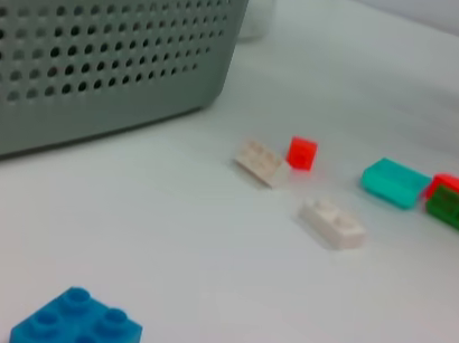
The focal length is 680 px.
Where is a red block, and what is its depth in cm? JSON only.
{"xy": [302, 150], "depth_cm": 40.4}
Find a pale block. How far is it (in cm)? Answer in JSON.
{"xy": [331, 222], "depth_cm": 33.4}
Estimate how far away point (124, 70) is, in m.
0.365
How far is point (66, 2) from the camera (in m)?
0.317
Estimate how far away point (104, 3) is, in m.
0.336
